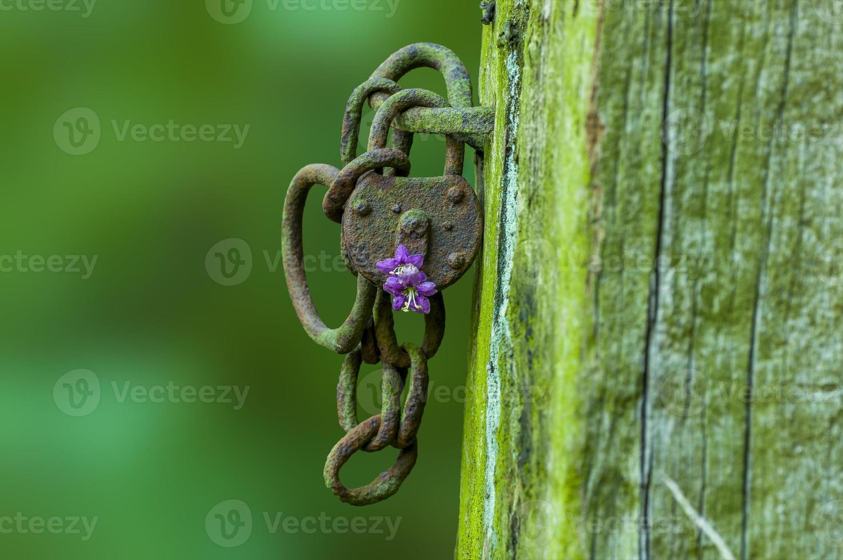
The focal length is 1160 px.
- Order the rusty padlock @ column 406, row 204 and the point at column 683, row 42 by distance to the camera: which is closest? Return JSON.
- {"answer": "point at column 683, row 42"}
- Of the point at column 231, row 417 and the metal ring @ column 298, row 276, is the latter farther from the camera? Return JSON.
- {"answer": false}
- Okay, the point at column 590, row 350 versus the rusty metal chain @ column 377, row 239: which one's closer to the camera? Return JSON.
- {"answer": "point at column 590, row 350"}
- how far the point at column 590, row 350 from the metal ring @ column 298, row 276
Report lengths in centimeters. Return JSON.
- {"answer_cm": 16.1}
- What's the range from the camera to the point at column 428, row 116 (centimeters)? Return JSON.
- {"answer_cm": 38.0}
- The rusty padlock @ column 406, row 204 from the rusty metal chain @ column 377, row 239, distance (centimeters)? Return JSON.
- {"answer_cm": 1.5}
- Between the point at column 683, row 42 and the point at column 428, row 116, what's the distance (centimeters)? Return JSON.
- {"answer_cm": 11.0}
